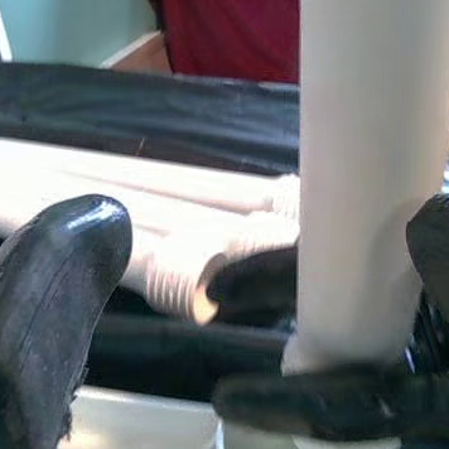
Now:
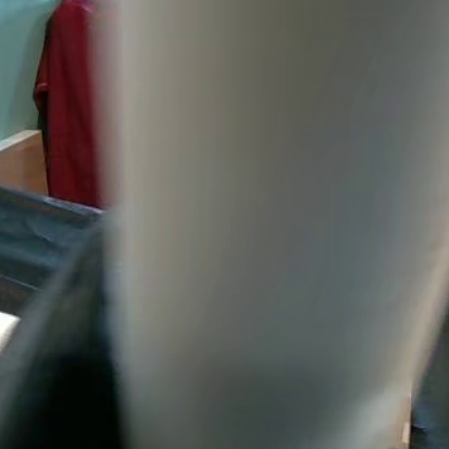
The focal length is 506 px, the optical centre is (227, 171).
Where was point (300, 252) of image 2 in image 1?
out of view
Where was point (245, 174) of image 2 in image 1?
out of view
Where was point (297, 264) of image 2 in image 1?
out of view
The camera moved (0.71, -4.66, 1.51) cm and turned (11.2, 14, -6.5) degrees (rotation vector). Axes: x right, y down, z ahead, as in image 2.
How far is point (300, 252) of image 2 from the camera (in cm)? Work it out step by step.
Same point in image 1: out of view, so can't triangulate
Depth by eye ≈ 5.2 cm
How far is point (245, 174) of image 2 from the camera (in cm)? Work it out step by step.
Same point in image 1: out of view, so can't triangulate
Depth by eye ≈ 4.8 cm
